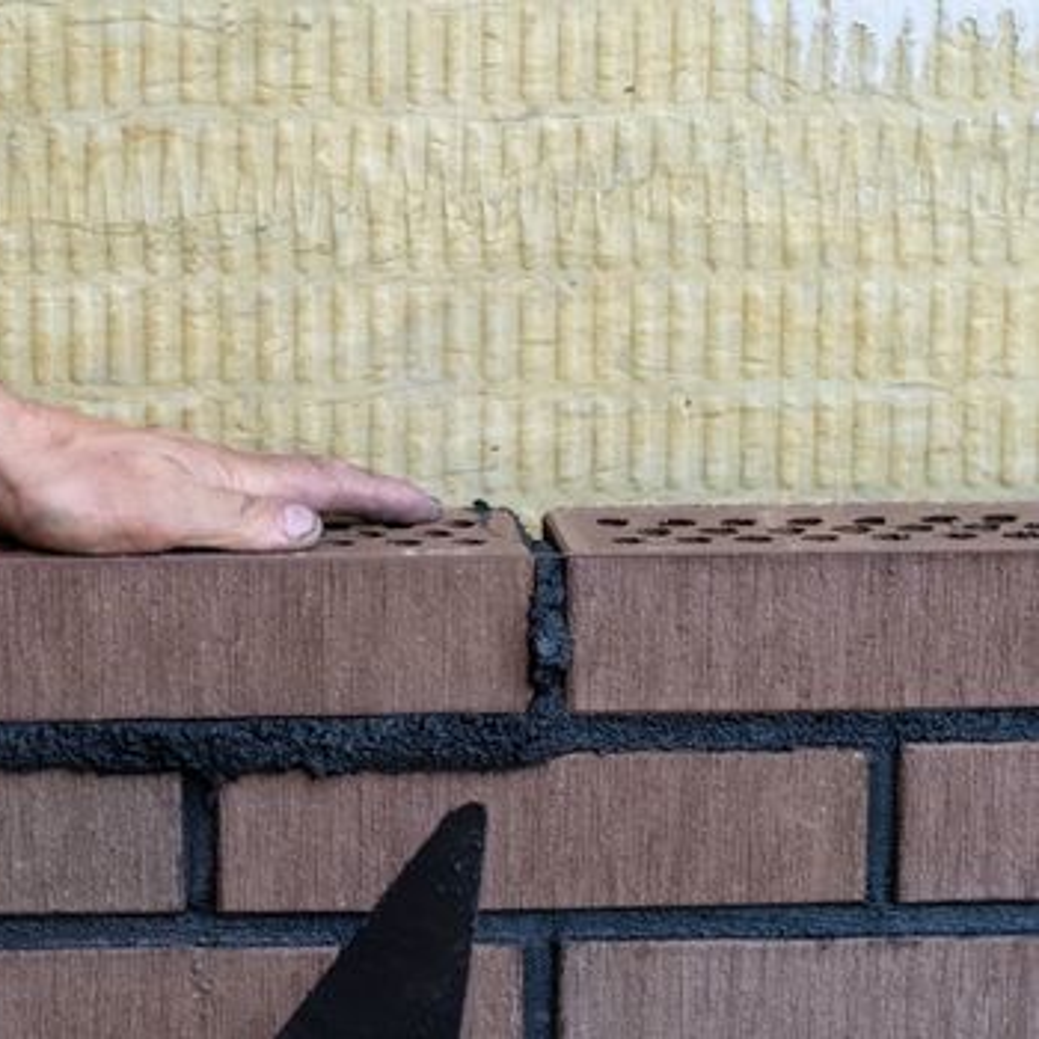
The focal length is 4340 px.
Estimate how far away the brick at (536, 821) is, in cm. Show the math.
Edge pixels: (218, 837), (865, 824)
Physical span ~ 24.9 cm
Span in the image = sqrt((865 - 218)**2 + (837 - 824)**2) = 647 px
Distance = focal length * physical span / span in the image = 4340 * 24.9 / 647 = 167.0 cm
